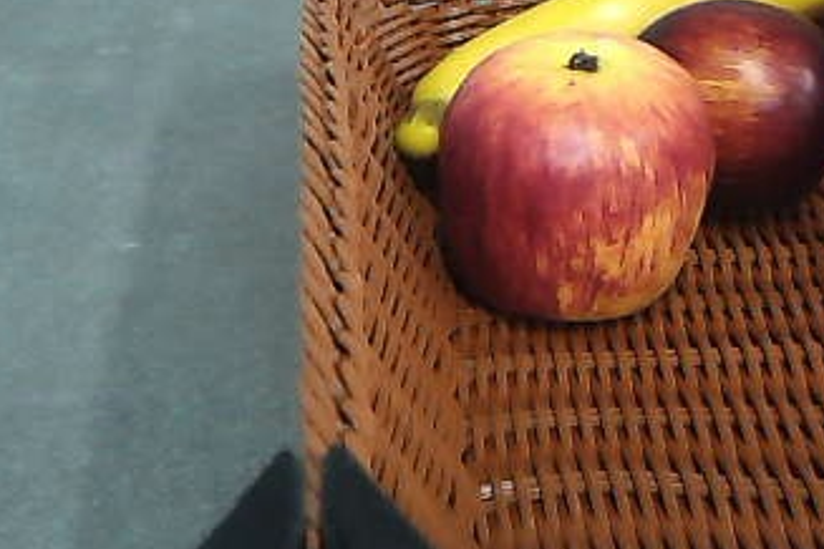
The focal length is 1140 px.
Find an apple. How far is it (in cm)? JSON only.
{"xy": [578, 149], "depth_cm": 27.2}
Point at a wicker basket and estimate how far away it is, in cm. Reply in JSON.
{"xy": [795, 494], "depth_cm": 25.5}
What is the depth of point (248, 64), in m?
0.475
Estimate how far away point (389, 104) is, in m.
0.364
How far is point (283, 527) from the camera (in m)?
0.102
